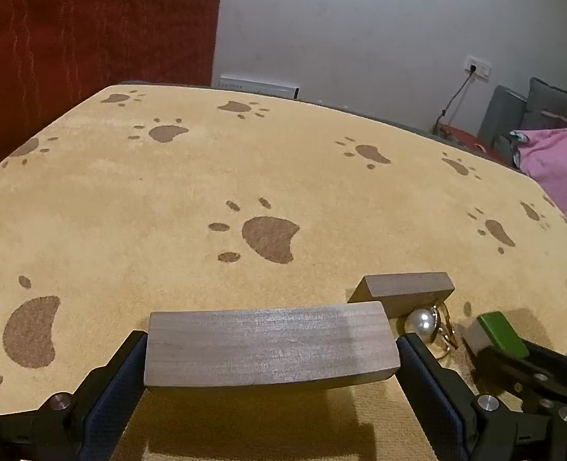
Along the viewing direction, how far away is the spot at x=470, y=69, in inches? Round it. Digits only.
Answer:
55
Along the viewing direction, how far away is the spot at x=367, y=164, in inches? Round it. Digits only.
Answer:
13
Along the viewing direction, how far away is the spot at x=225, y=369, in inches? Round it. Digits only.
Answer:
4
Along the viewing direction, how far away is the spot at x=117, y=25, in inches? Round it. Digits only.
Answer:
16
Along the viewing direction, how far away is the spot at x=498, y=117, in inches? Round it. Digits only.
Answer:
57
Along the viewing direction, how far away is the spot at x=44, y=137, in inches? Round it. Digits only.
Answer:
11
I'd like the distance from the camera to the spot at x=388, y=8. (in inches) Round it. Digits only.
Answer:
50
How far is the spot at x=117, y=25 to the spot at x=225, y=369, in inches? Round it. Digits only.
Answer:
23
